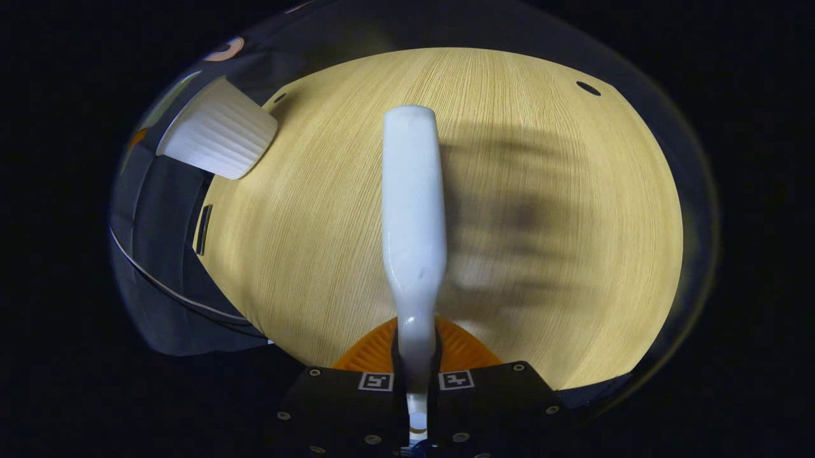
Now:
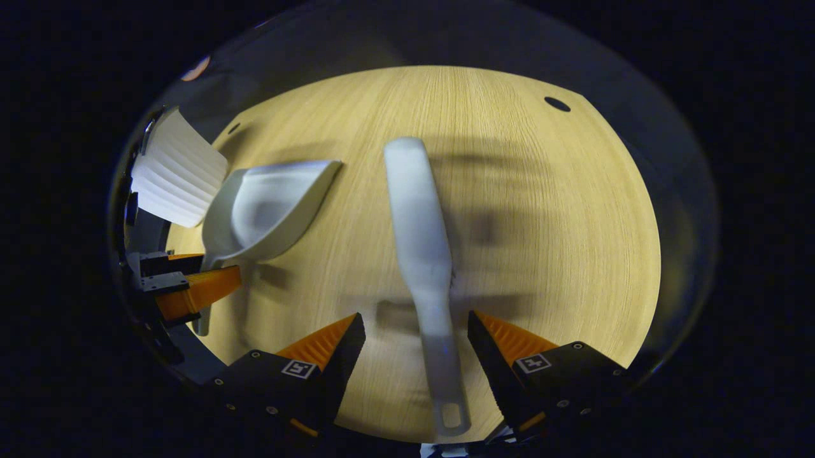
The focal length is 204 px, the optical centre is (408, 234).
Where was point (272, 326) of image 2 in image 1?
[283, 284]
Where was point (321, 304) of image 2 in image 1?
[336, 263]
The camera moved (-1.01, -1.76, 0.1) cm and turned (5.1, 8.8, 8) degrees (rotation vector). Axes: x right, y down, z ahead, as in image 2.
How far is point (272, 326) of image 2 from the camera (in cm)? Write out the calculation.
Same point in image 1: (283, 284)
Lens distortion: too large to triangulate
Estimated depth: about 19.2 cm
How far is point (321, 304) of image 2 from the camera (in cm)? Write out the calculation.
Same point in image 1: (336, 263)
Lens distortion: too large to triangulate
Estimated depth: about 19.4 cm
